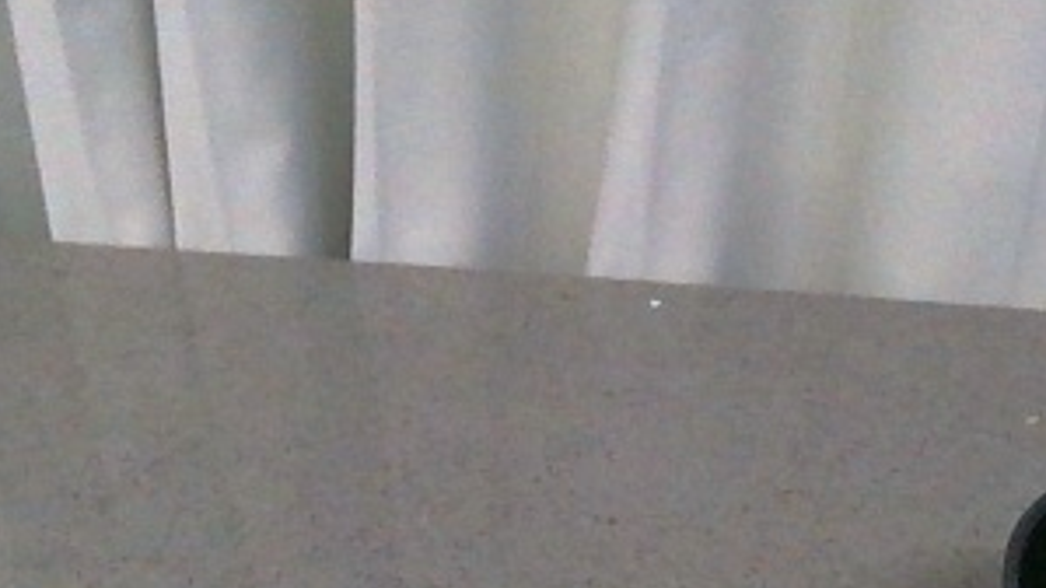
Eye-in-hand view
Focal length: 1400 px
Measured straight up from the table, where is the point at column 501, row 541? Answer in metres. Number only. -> 0.000
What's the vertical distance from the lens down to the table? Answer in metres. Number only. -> 0.310
